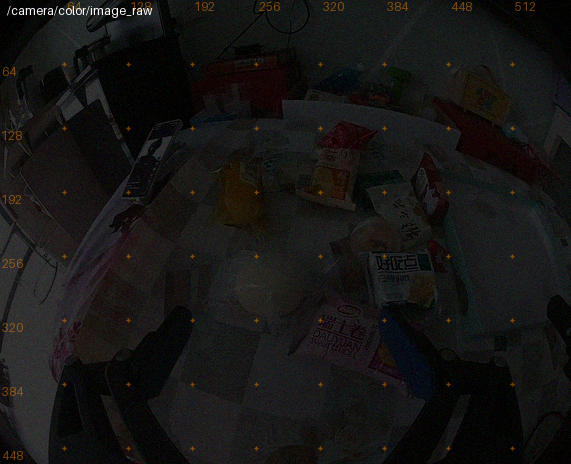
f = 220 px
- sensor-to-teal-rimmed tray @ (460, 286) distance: 0.167 m
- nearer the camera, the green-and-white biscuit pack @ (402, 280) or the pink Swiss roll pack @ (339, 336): the pink Swiss roll pack
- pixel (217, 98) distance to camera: 0.431 m
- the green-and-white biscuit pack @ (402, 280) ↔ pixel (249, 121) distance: 0.410 m
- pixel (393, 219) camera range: 0.210 m
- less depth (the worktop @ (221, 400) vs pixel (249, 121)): the worktop @ (221, 400)
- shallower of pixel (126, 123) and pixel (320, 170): pixel (320, 170)
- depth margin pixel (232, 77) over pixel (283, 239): 0.233 m
